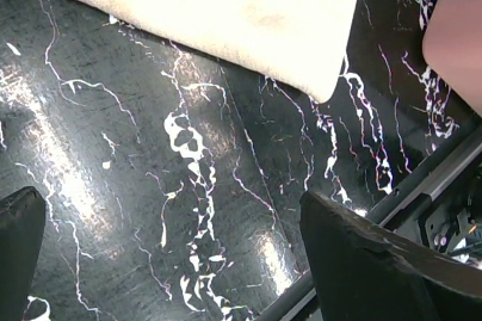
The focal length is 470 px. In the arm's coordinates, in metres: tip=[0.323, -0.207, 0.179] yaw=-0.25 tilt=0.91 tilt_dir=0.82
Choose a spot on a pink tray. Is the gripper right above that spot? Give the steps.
Pink tray: pixel (477, 47)
Where the gripper would land: (38, 144)
Offset right in the image ≈ 0.380 m
Offset up in the image ≈ 0.076 m
Image right, in the arm's axes = (cos(yaw), sin(yaw)) = (cos(-0.25), sin(-0.25)) = (0.969, -0.247)
Image up, in the arm's axes = (-sin(yaw), cos(yaw)) = (0.247, 0.969)
Move = offset right × image right + offset up × image up = 0.380 × (0.969, -0.247) + 0.076 × (0.247, 0.969) = (0.387, -0.020) m
New position = tip + move = (0.323, -0.207) + (0.387, -0.020) = (0.710, -0.227) m
Length of the move = √(0.387² + (-0.020)²) = 0.388 m
Lined up (within 0.02 m)? 0.388 ≥ 0.02, so no
